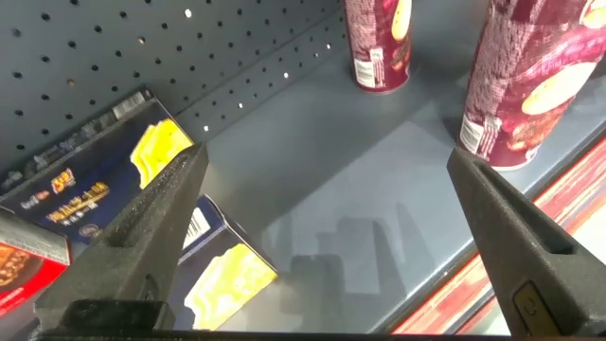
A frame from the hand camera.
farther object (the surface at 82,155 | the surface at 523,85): the surface at 82,155
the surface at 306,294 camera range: 24.5 centimeters
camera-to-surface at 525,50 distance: 17.4 centimeters
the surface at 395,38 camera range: 29.5 centimeters
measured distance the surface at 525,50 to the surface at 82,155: 31.6 centimeters
